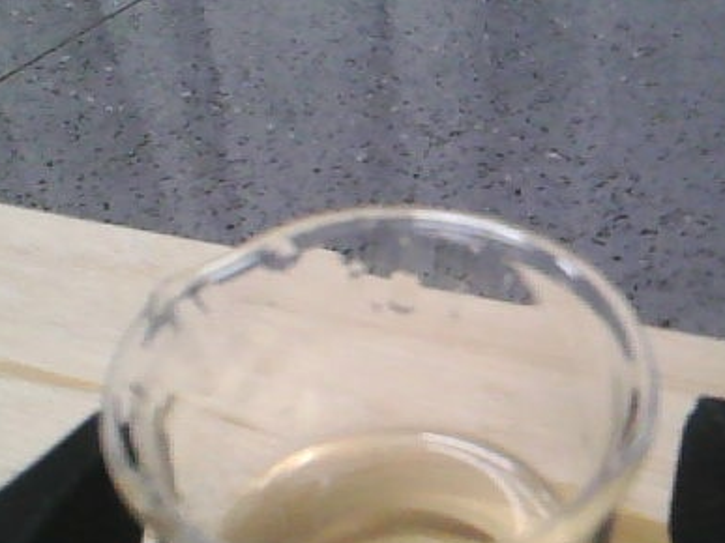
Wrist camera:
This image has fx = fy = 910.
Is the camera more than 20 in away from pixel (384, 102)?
no
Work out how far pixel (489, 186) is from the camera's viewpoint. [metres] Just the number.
0.259
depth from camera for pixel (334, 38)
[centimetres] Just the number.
35.6
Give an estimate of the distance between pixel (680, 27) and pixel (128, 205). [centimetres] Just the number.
22.3
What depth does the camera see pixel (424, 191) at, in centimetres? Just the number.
25.9
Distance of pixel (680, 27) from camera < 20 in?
yes
